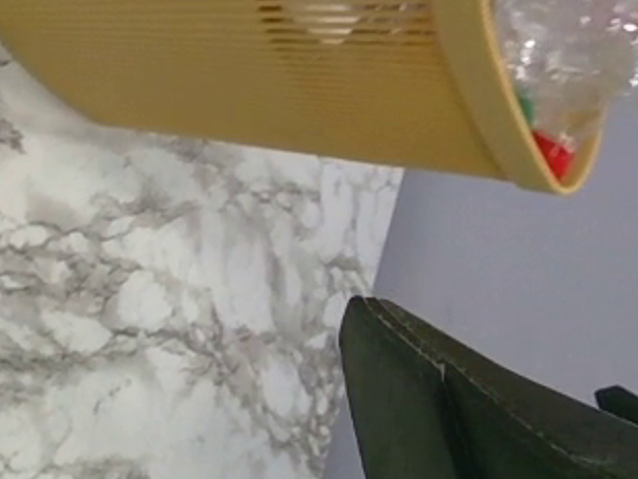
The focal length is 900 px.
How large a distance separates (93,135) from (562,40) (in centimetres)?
33.2

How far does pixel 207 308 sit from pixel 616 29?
448 millimetres

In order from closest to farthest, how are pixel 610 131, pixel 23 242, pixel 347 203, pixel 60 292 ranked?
pixel 23 242
pixel 60 292
pixel 347 203
pixel 610 131

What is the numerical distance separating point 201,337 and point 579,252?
45.1 centimetres

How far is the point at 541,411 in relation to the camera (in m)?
0.103

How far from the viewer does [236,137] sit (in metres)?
0.530

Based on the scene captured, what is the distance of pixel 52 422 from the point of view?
23.38 inches

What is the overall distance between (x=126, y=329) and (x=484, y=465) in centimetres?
57.8

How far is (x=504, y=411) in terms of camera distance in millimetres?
101

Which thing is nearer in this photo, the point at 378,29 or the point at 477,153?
the point at 378,29

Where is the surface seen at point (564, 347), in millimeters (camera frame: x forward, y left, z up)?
(976, -239, -108)

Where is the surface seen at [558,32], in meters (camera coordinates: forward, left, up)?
(0.373, -0.091, 0.081)

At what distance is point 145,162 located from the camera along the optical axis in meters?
0.651

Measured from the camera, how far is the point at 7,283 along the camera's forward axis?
1.776 ft

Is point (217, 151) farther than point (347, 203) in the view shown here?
No

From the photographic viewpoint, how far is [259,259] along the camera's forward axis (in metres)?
0.814

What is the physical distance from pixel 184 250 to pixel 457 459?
2.012ft

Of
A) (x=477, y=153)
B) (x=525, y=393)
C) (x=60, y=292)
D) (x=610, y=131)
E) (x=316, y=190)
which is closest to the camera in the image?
(x=525, y=393)

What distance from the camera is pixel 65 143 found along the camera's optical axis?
0.573m

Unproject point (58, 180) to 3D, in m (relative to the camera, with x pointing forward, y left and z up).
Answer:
(0.572, 0.172, 0.039)

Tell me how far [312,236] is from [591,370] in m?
0.305

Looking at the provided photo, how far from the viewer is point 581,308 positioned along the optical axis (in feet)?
3.228
